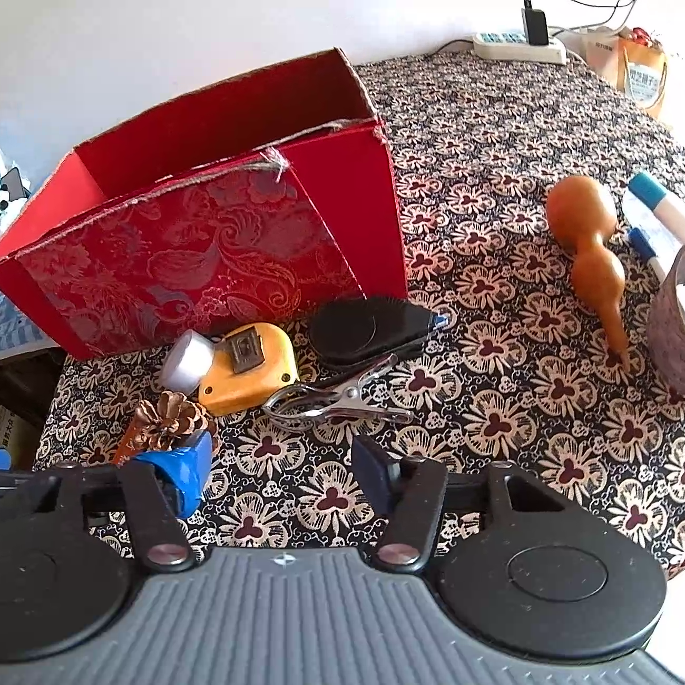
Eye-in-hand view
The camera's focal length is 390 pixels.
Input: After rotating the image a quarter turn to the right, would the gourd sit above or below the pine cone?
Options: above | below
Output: below
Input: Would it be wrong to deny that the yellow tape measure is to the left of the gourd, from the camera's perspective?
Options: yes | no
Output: yes
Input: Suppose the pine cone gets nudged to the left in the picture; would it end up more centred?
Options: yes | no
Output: no
